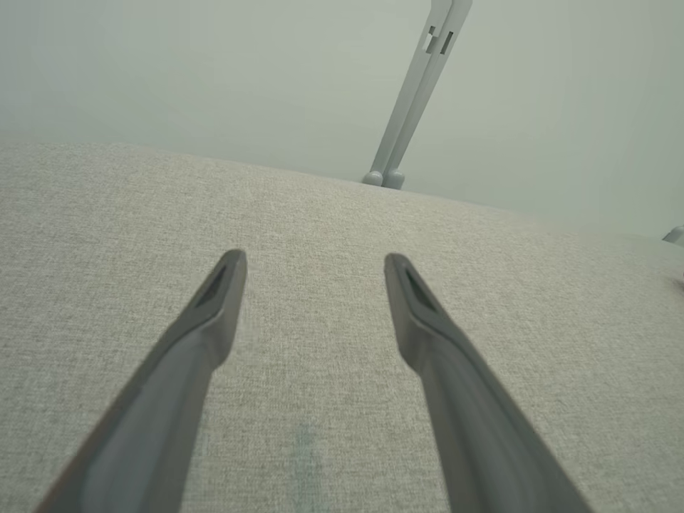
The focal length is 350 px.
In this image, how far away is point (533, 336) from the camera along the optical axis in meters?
0.242

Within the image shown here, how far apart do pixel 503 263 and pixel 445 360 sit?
0.255 metres

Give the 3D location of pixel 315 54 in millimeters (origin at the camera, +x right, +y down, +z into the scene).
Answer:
(-41, -314, 521)

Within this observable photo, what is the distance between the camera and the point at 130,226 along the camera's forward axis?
205 mm

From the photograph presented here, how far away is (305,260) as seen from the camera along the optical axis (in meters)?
0.230

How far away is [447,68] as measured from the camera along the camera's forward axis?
0.594m

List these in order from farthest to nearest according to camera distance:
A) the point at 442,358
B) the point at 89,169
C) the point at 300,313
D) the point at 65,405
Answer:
the point at 89,169, the point at 300,313, the point at 65,405, the point at 442,358

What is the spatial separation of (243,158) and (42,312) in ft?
1.656

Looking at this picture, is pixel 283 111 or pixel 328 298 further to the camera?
pixel 283 111

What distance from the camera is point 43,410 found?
0.122 meters

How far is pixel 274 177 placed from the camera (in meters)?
0.318

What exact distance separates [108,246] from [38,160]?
0.395 ft

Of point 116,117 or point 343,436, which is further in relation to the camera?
point 116,117

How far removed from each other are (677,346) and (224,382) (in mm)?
345

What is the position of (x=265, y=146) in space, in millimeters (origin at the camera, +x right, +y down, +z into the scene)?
(-137, -198, 601)

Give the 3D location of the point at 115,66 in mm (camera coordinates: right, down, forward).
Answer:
(-337, -284, 464)

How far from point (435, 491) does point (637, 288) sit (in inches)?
12.52

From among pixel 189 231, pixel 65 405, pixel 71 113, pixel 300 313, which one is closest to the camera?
pixel 65 405

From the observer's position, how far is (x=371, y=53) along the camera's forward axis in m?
0.539

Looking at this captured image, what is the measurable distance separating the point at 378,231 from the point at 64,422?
0.230 metres

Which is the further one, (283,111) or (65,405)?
(283,111)

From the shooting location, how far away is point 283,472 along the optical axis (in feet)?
0.449

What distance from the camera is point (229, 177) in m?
0.294
